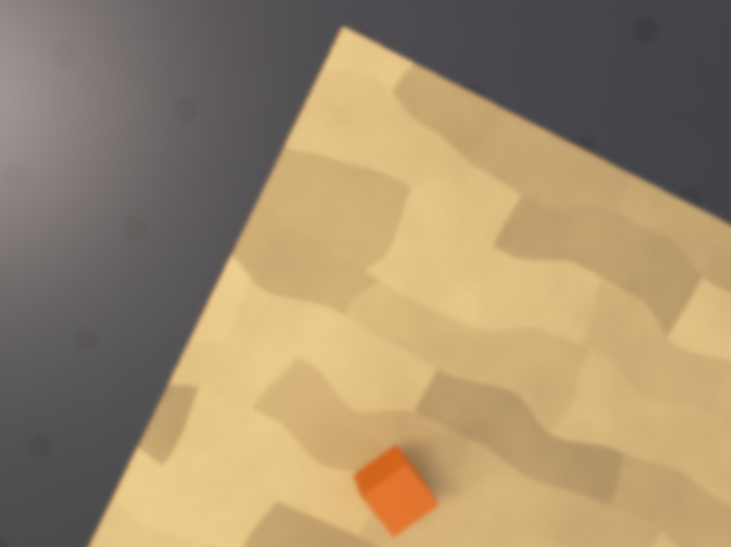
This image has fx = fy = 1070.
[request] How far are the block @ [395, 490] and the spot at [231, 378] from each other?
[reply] 7.6 centimeters
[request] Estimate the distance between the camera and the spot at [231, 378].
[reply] 41.5 centimeters
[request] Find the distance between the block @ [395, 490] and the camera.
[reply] 41.2 centimeters
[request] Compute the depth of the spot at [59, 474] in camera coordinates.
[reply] 41.2 centimeters
